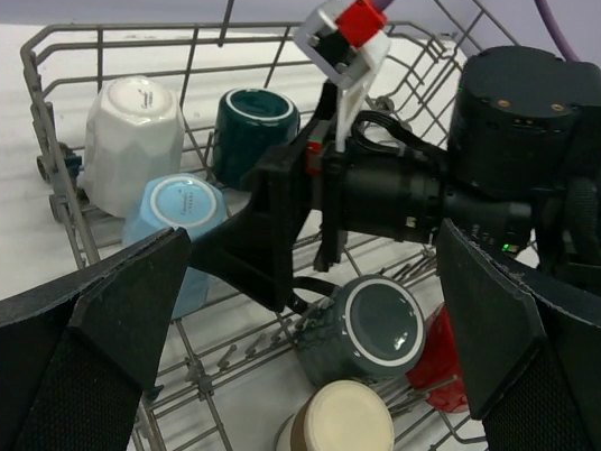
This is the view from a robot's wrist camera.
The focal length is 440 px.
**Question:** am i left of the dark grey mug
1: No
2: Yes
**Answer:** 2

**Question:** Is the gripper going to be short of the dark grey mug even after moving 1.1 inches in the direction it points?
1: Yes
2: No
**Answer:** 1

